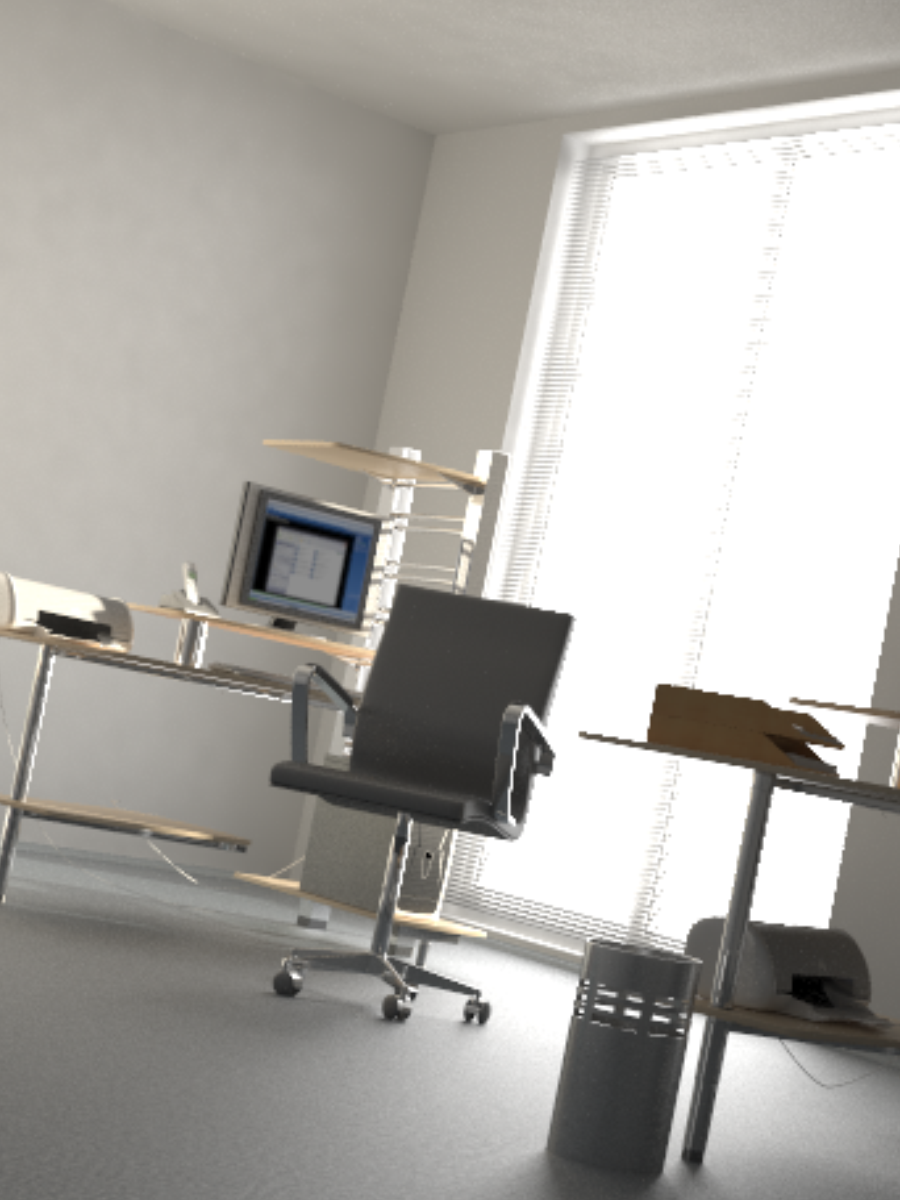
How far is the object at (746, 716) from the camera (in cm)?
443.5
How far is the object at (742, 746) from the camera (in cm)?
443.3
